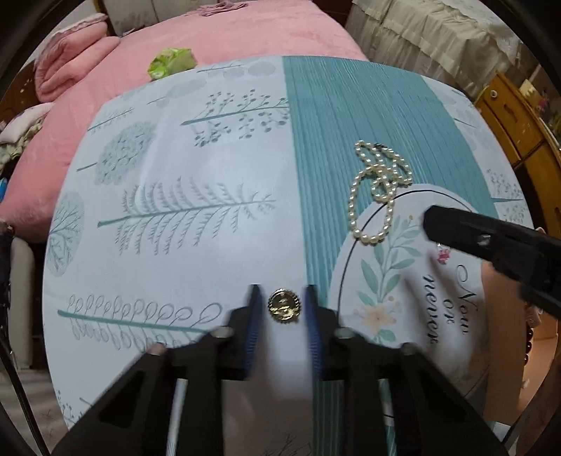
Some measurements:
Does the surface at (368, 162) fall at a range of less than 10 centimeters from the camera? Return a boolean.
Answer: false
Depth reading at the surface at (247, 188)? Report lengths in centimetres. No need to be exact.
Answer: 15 centimeters
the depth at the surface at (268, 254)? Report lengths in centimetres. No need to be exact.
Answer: 14 centimeters
